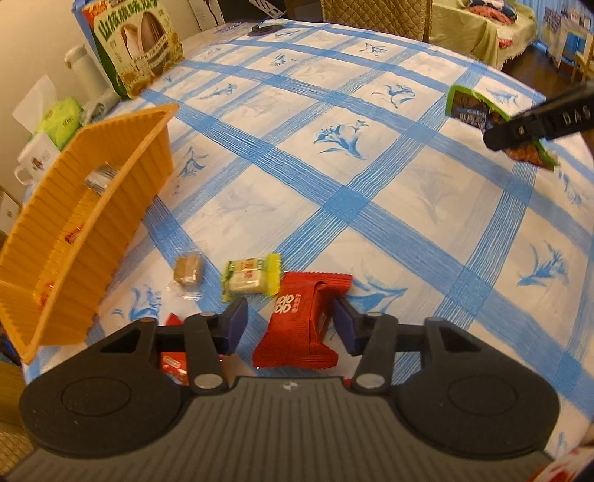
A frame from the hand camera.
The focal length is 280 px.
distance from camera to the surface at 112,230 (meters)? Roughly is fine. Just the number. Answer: 0.21
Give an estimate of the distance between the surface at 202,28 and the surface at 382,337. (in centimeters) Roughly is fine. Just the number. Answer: 143
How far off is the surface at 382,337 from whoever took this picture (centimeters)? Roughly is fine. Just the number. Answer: 8
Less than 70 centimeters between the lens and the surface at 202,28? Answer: No.
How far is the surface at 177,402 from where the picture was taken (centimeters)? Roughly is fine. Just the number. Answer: 5
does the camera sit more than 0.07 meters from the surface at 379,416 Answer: No.
